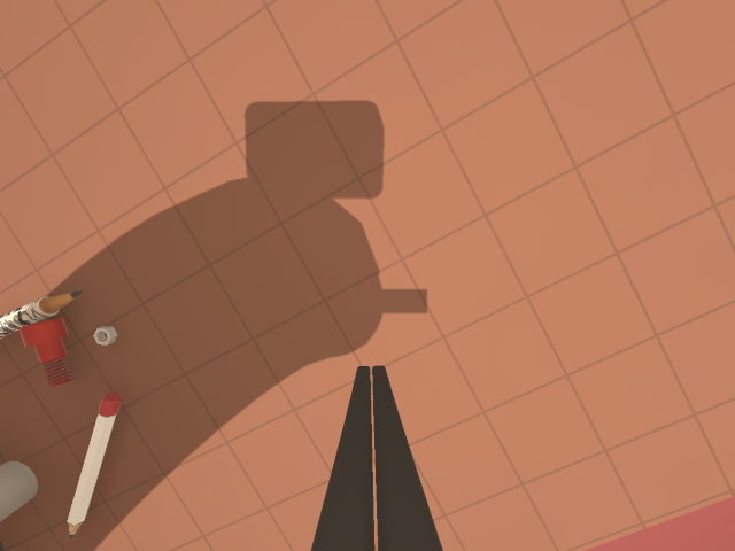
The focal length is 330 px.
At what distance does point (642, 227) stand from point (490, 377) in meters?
0.11

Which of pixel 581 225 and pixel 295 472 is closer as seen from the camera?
pixel 581 225

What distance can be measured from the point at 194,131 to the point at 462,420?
21.4 centimetres

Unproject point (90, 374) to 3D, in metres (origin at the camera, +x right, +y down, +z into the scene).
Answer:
(-0.168, 0.060, 0.201)

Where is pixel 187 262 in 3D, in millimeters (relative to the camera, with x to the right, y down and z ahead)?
(-101, -7, 187)

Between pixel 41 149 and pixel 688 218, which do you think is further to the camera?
pixel 41 149

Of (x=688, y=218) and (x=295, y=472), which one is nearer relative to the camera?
(x=688, y=218)

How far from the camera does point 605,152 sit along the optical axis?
0.16 meters

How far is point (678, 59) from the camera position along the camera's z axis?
0.501 feet

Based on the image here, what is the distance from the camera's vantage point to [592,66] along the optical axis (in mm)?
156

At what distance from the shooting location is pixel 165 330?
0.634 feet

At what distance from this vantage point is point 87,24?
0.17 meters

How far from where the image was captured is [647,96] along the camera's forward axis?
15.6 centimetres

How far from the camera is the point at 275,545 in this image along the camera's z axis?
206 mm

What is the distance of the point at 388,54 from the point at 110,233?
18.0cm

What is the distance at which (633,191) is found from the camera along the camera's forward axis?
0.531ft

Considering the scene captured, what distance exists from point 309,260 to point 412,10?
0.13 m
